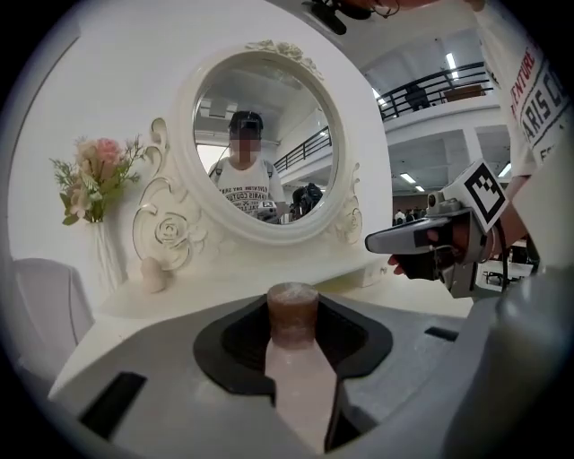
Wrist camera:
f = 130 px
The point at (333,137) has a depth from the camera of 0.438 metres.
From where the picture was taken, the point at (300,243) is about 0.365 metres away.
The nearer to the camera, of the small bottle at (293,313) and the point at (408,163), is the small bottle at (293,313).
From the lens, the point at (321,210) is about 0.397 metres away.
